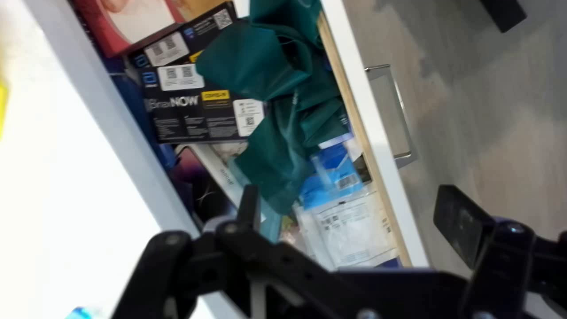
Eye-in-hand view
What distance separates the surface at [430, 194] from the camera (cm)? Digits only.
127.2

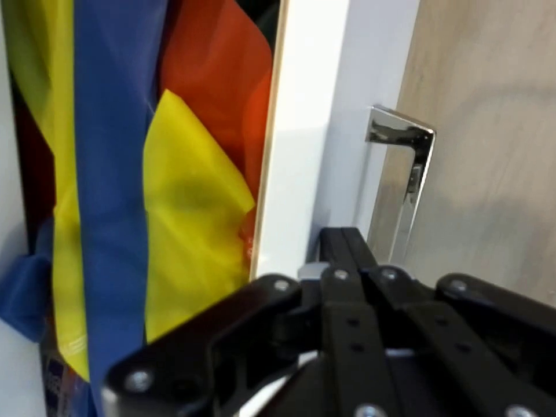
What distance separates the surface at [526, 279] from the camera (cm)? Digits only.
93.3

